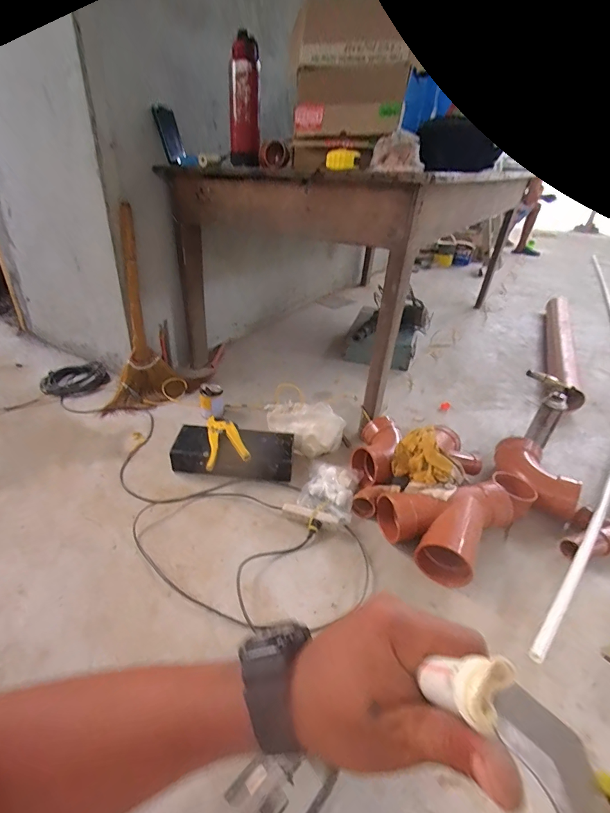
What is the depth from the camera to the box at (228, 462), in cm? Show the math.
Edges: (171, 447), (292, 459)
True size across the view ≈ 36.9 cm
Size in the image = √((292 − 171)² + (459 − 447)²) = 122 px
Focal length ≈ 380 px
Depth = focal length × true size / size in the image = 380 × 36.9 / 122 = 114.9 cm
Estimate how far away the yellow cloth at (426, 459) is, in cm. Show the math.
Edges: (391, 470), (461, 470)
True size across the view ≈ 18.6 cm
Size in the image = 461 − 391 = 70 px
Depth = focal length × true size / size in the image = 380 × 18.6 / 70 = 101.0 cm
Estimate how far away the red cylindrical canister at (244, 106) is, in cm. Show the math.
Edges: (244, 28), (244, 166)
True size across the view ≈ 40.8 cm
Size in the image = 166 − 28 = 138 px
Depth = focal length × true size / size in the image = 380 × 40.8 / 138 = 112.3 cm
